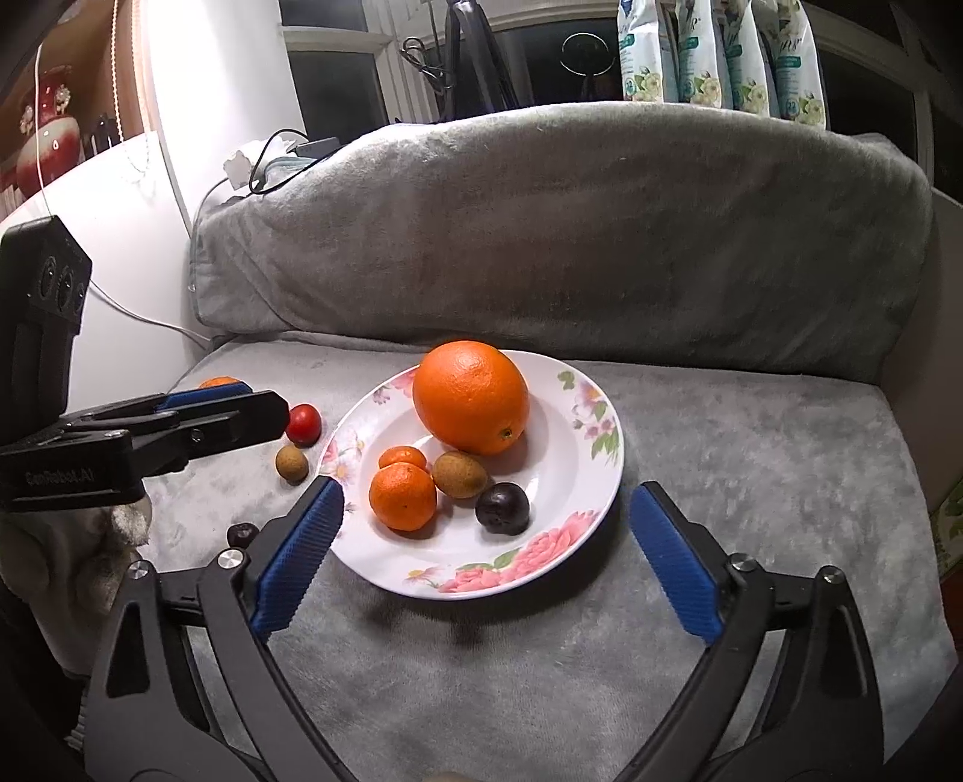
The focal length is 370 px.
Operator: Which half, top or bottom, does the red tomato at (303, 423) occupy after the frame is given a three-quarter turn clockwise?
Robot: bottom
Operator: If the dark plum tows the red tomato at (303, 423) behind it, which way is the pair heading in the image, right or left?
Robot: right
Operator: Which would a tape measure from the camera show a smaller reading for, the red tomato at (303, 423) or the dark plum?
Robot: the dark plum
